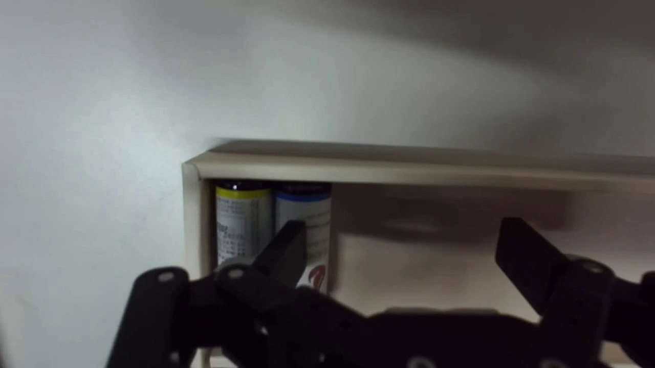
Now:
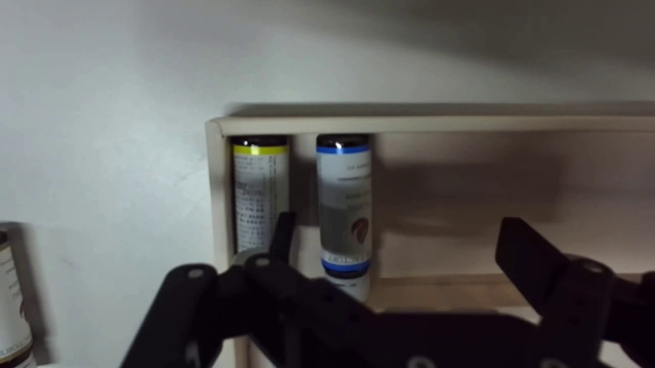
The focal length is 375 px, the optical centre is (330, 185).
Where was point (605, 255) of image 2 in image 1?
hidden
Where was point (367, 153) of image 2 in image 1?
[328, 201]
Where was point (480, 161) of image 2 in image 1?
[451, 201]
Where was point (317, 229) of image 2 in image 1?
hidden
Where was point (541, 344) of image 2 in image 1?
on the gripper
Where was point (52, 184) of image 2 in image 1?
[6, 223]
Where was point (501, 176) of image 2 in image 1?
[473, 217]
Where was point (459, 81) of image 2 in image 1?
[430, 121]
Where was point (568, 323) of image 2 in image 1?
on the gripper
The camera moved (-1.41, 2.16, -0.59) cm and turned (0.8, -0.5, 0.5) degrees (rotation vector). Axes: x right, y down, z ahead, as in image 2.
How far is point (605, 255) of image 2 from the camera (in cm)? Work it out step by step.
Same point in image 1: hidden, so can't triangulate
Estimated depth ≈ 19.7 cm
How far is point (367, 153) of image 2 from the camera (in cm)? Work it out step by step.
Same point in image 1: (328, 201)
Lens distortion: small
With the camera's turn undone = (328, 201) rotated by (-0.8, 0.5, -0.5) degrees = (331, 206)
Shift in y = 206 − 153 = 53 px
Pixels from centre = 206 − 185 = 21 px
Depth = (focal length × move down − pixels from centre × move ahead) / shift = (375 × 2.16 − 21 × (-0.59)) / 53 = (810 − (-12.39)) / 53 = 822.39 / 53 = 15.5 cm
